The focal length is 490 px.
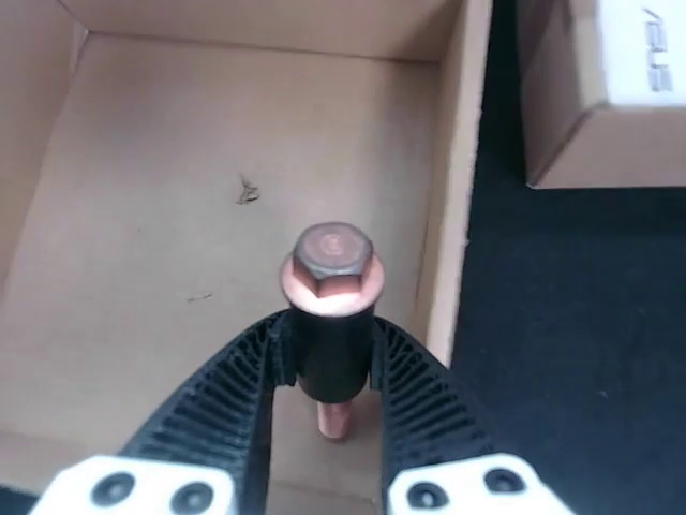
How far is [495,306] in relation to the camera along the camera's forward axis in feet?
0.535

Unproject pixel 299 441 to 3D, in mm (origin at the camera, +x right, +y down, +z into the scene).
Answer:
(-14, 67, 170)

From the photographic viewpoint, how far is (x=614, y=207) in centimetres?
16.7

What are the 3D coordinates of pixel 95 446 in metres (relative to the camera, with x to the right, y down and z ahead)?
(-0.086, 0.069, 0.173)

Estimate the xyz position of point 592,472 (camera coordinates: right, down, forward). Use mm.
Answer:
(77, 68, 149)

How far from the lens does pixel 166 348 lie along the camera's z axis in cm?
17.8

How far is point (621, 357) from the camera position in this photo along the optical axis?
0.156 metres

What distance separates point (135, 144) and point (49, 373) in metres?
0.094

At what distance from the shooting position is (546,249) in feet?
0.546

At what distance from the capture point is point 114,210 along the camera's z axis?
192 millimetres

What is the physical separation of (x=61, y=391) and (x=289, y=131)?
129mm

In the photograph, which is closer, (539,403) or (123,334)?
(539,403)

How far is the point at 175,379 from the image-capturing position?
17.5cm

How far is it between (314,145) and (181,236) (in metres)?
0.062

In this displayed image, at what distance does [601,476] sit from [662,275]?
0.067 metres

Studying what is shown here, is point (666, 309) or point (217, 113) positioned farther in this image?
point (217, 113)

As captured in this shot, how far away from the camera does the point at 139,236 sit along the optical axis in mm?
188

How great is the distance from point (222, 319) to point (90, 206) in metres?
0.072

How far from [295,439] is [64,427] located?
85mm

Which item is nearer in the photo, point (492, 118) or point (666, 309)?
point (666, 309)

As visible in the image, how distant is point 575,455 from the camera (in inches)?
5.93
